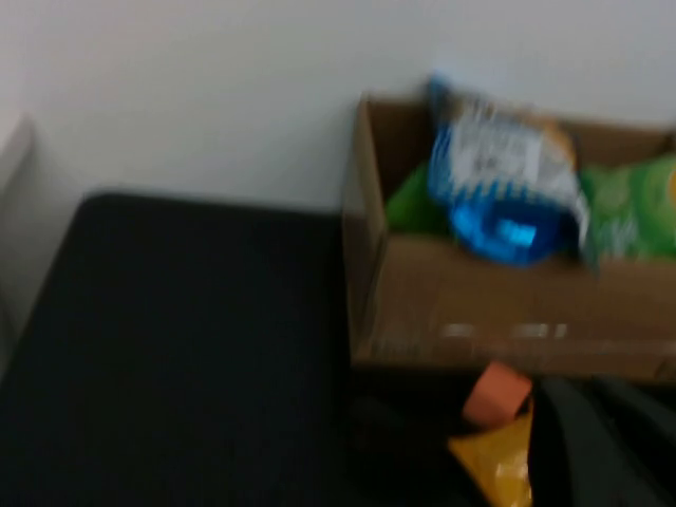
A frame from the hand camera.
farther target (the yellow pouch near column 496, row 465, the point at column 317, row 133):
The point at column 317, row 133
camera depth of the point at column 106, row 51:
22 inches
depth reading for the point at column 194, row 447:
18 inches
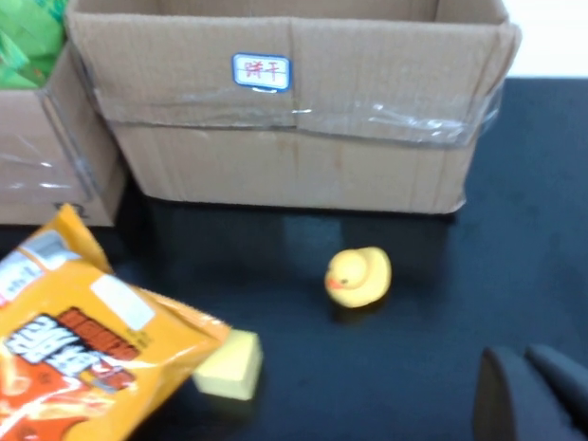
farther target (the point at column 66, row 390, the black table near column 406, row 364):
The black table near column 406, row 364
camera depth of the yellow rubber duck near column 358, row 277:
17 inches
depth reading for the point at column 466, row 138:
16 inches
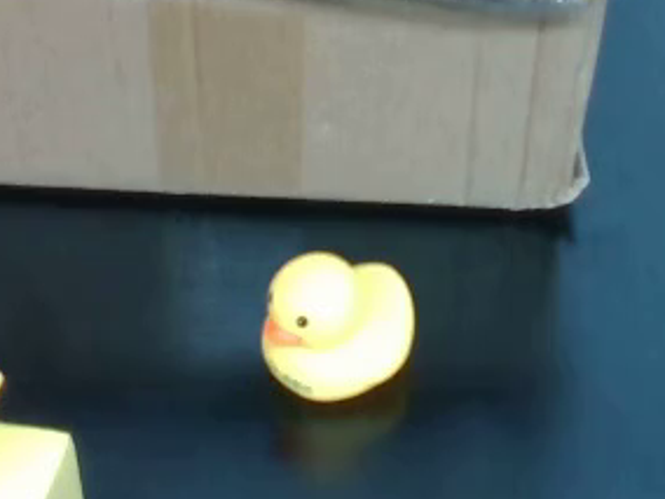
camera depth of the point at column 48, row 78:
19 inches
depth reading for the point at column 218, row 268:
19 inches
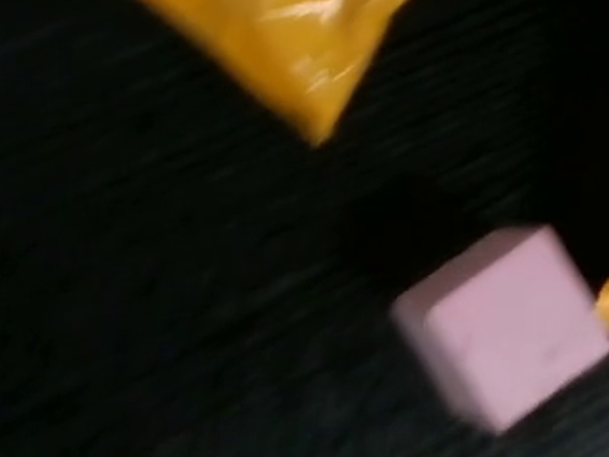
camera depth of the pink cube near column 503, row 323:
10 inches
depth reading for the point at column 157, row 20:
11 inches
